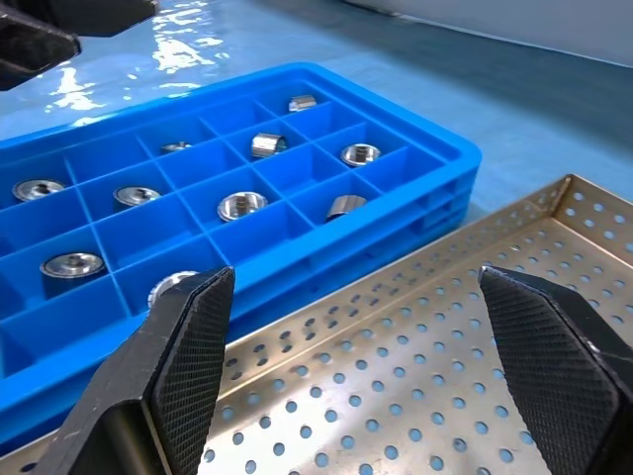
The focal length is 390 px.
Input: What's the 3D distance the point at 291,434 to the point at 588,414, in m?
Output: About 0.142 metres
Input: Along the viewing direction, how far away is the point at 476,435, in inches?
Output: About 6.9 inches
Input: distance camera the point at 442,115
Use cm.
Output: About 41.0 centimetres
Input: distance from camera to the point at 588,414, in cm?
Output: About 6.2 centimetres
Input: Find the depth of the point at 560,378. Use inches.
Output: About 2.7 inches
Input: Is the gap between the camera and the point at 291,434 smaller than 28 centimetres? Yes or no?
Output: Yes
